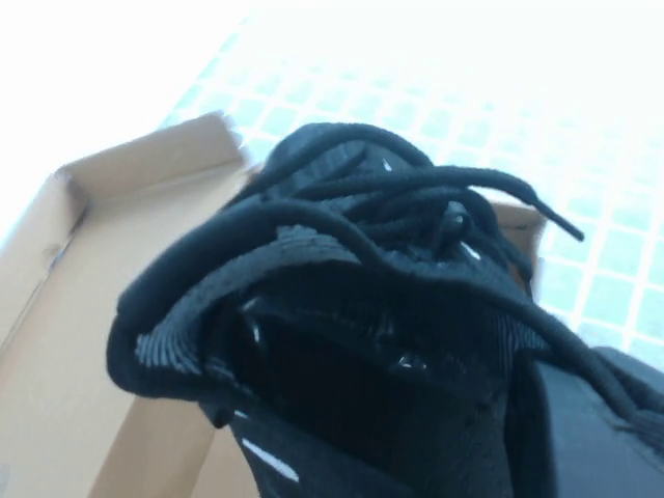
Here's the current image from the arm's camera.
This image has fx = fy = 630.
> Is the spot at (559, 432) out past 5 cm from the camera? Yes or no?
yes
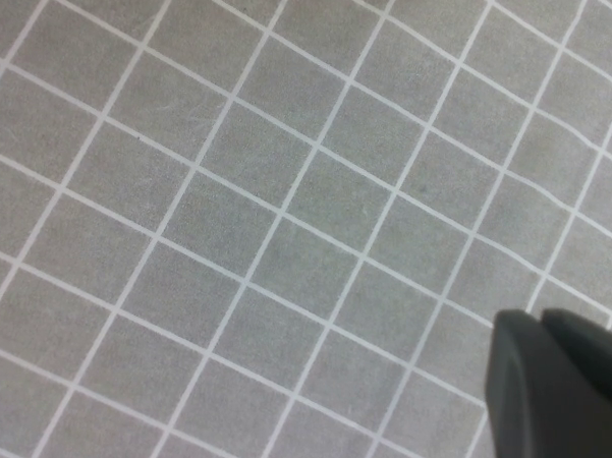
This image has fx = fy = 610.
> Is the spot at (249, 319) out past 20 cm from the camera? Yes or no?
yes
